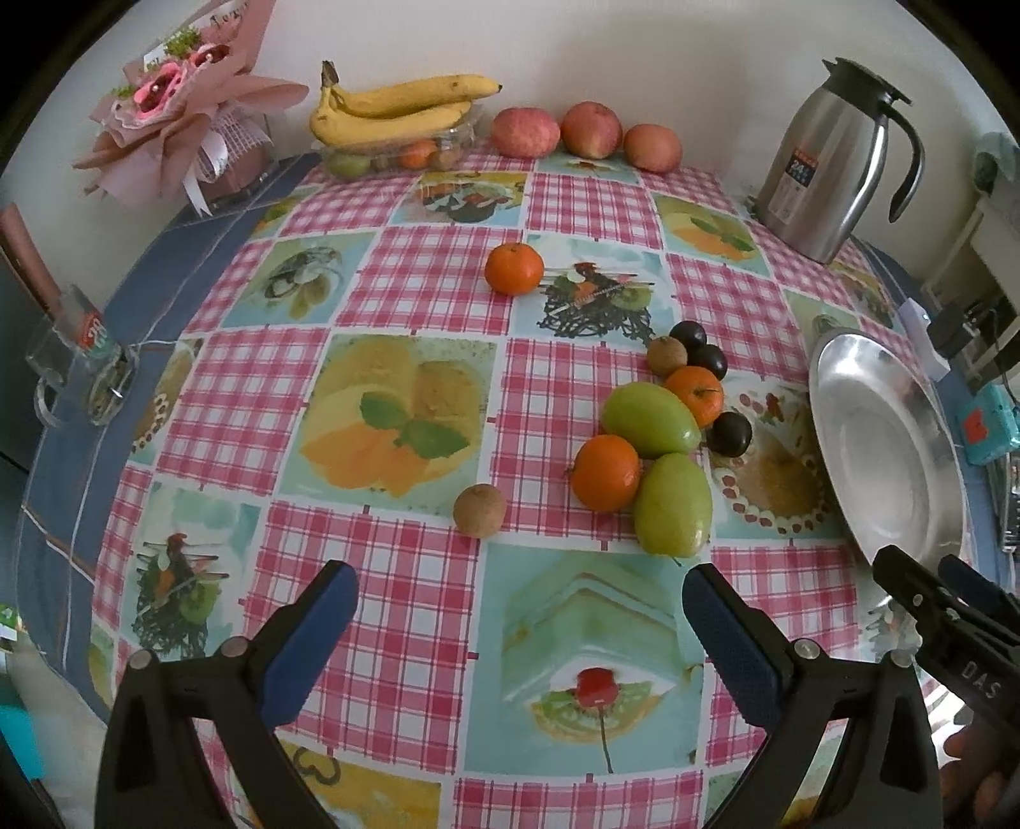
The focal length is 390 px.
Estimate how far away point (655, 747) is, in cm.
13.6
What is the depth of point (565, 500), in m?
0.196
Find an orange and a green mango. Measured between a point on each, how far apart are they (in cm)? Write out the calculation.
Orange: pixel (607, 464), depth ≈ 17.2 cm
Green mango: pixel (674, 496), depth ≈ 16.3 cm
Difference in the image plane ≈ 3.3 cm
Depth difference = 17.2 − 16.3 = 0.9 cm
Total distance = √(difference in the image plane² + depth difference²) = √(3.3² + 0.9²) = 3.4 cm
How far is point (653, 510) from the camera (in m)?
0.165
